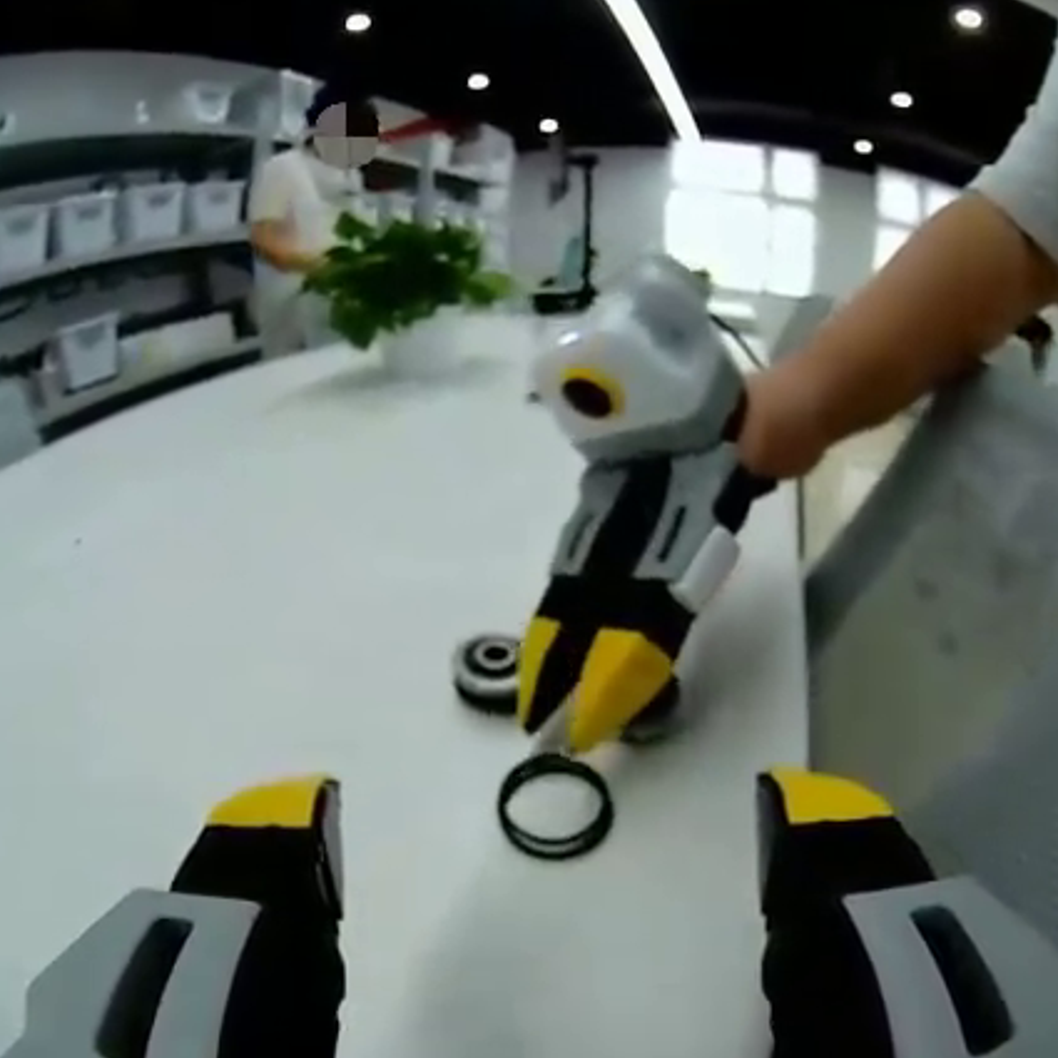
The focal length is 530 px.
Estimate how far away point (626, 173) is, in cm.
397.1
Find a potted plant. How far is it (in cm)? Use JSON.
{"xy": [394, 275], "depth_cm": 74.7}
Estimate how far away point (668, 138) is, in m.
3.748
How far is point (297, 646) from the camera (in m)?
0.273
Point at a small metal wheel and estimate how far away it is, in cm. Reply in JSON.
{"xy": [489, 658], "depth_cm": 24.8}
